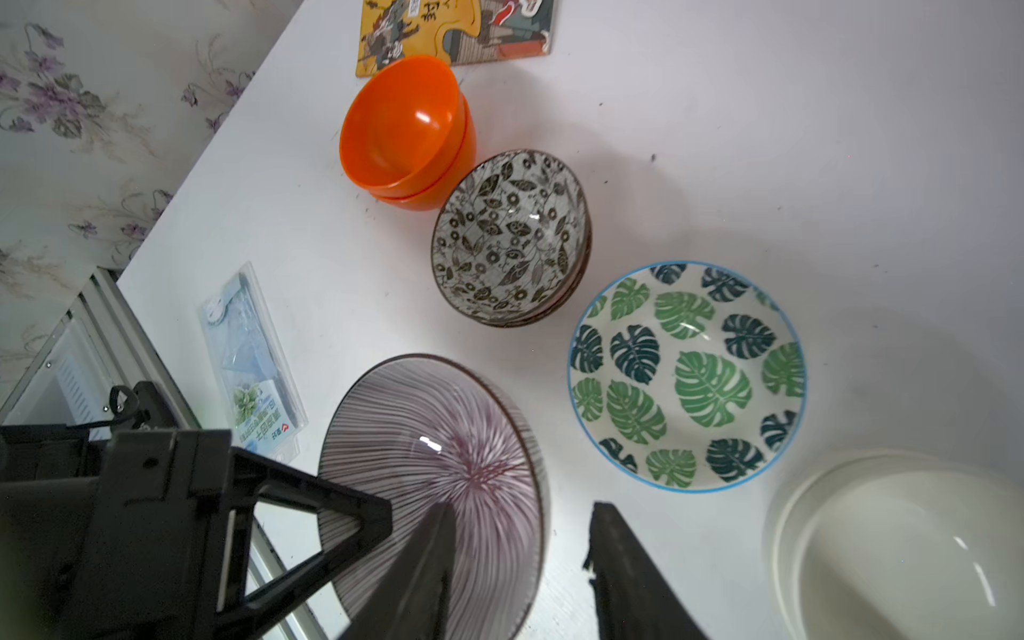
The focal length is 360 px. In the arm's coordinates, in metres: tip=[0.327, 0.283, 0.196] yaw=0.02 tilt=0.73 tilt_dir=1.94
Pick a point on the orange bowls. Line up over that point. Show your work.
Orange bowls: at (405, 127)
Going straight down, the gripper lands at: (549, 486)
Offset right in the picture: about -0.154 m
Offset up in the picture: about 0.255 m
Picture right, in the arm's axes = (cos(yaw), sin(yaw)) = (cos(0.02), sin(0.02)) = (1.000, 0.020)
Picture up, in the arm's axes = (-sin(yaw), cos(yaw)) = (-0.020, 1.000)
Move = offset right * picture right + offset up * picture up = -0.154 * (1.000, 0.020) + 0.255 * (-0.020, 1.000) = (-0.159, 0.252) m
New position = tip + move = (0.327, 0.283) + (-0.159, 0.252) = (0.168, 0.535) m
Length of the move = sqrt((-0.159)^2 + 0.252^2) = 0.298 m
Lined up before the move (within 0.02 m)? 0.298 >= 0.02, so no
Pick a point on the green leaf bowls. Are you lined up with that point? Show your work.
Green leaf bowls: at (687, 376)
Going straight down, the gripper lands at: (549, 486)
Offset right in the picture: about 0.068 m
Offset up in the picture: about 0.046 m
Picture right, in the arm's axes = (cos(yaw), sin(yaw)) = (cos(0.02), sin(0.02)) = (1.000, 0.020)
Picture up, in the arm's axes = (-sin(yaw), cos(yaw)) = (-0.020, 1.000)
Move = offset right * picture right + offset up * picture up = 0.068 * (1.000, 0.020) + 0.046 * (-0.020, 1.000) = (0.067, 0.047) m
New position = tip + move = (0.327, 0.283) + (0.067, 0.047) = (0.394, 0.330) m
Length of the move = sqrt(0.067^2 + 0.047^2) = 0.082 m
Lined up (within 0.02 m)? 0.082 >= 0.02, so no
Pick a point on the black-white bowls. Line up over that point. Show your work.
Black-white bowls: at (510, 237)
Going straight down, the gripper lands at: (549, 486)
Offset right in the picture: about -0.057 m
Offset up in the picture: about 0.150 m
Picture right, in the arm's axes = (cos(yaw), sin(yaw)) = (cos(0.02), sin(0.02)) = (1.000, 0.020)
Picture up, in the arm's axes = (-sin(yaw), cos(yaw)) = (-0.020, 1.000)
Move = offset right * picture right + offset up * picture up = -0.057 * (1.000, 0.020) + 0.150 * (-0.020, 1.000) = (-0.060, 0.149) m
New position = tip + move = (0.327, 0.283) + (-0.060, 0.149) = (0.267, 0.432) m
Length of the move = sqrt((-0.060)^2 + 0.149^2) = 0.161 m
Lined up before the move (within 0.02 m)? 0.161 >= 0.02, so no
